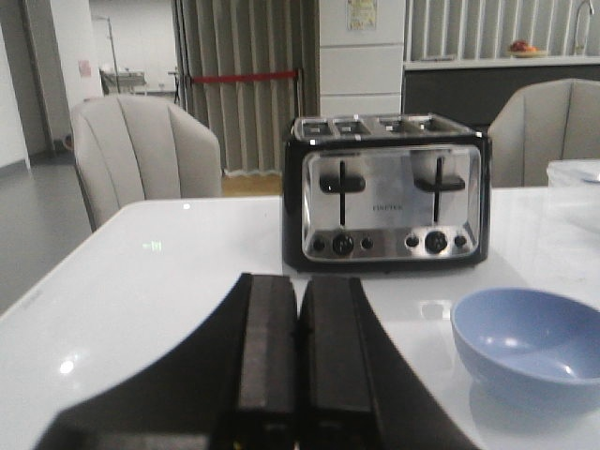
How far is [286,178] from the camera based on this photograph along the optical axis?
560 millimetres

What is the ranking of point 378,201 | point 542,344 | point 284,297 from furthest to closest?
point 378,201 → point 542,344 → point 284,297

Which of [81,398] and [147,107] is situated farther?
[147,107]

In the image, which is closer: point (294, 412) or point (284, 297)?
point (294, 412)

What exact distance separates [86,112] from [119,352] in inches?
47.37

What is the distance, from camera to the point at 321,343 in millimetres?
87

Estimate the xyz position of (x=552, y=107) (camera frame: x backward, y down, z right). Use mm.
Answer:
(-1680, -351, 913)

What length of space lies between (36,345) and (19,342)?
0.021 m

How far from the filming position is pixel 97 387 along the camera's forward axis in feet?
1.319

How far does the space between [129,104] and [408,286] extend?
1353 mm

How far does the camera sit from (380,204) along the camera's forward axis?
563 millimetres

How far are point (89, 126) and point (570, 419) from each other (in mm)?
1453

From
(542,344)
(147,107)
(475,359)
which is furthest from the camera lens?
(147,107)

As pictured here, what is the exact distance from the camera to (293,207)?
0.563m

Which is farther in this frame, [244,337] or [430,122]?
[430,122]

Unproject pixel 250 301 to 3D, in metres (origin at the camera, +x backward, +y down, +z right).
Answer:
(-0.101, 0.021, -0.011)

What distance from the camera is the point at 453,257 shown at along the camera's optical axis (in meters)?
0.571

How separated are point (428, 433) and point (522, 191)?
0.954 meters

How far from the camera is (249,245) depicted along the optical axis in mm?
702

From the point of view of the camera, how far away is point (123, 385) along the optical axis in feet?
0.228

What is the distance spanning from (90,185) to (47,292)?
931 millimetres

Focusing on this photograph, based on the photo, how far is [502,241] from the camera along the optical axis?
690 millimetres

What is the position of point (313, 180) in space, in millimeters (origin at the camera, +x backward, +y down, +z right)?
(-551, -28, 15)
